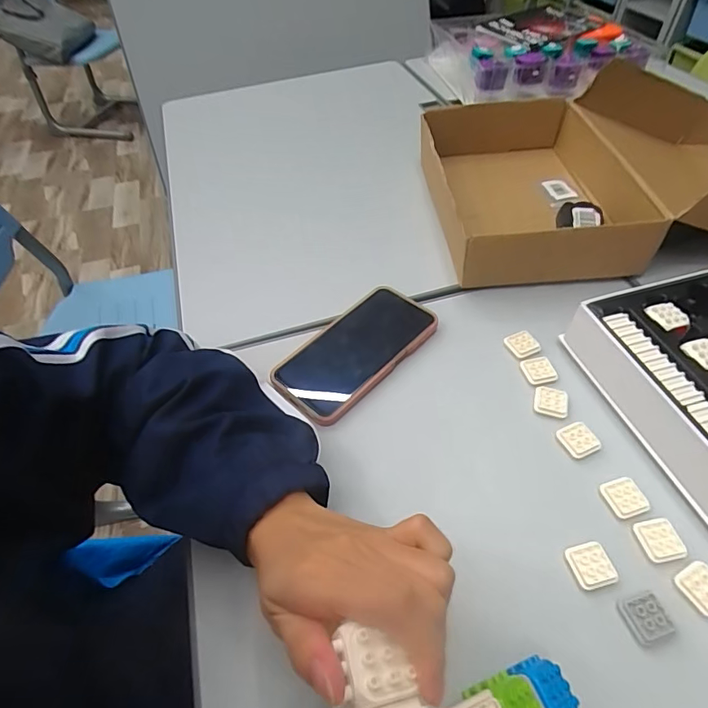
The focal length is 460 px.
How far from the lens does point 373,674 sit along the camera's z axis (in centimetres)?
17.6

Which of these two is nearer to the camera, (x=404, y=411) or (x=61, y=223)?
(x=404, y=411)

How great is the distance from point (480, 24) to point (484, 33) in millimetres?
18

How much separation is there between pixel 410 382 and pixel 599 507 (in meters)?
0.183

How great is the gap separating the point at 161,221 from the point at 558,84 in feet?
5.078

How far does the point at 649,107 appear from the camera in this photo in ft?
2.098

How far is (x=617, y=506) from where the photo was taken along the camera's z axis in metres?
0.343

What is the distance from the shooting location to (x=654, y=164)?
677 millimetres

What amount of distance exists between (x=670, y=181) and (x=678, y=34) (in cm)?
143.1

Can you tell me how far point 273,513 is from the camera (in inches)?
10.75

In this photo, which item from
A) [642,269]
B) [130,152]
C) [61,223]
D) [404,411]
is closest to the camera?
[404,411]

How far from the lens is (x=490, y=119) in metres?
0.643

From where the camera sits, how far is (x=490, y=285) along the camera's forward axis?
0.506 meters

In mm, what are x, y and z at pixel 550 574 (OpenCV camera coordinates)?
(139, 155, 320)

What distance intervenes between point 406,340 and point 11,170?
242.7 centimetres

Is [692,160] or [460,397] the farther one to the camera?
[692,160]

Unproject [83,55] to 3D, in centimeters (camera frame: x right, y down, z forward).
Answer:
(-112.3, -124.2, 189.0)

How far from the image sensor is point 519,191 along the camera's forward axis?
2.005 ft

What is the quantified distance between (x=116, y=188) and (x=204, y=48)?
1.050 meters

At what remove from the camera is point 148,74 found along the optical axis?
1338 millimetres

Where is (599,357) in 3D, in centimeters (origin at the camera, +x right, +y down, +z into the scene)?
(22.0, 0.3, 40.6)

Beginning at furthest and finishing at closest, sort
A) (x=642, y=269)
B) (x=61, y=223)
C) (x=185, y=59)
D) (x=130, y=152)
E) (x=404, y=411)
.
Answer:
(x=130, y=152)
(x=61, y=223)
(x=185, y=59)
(x=642, y=269)
(x=404, y=411)
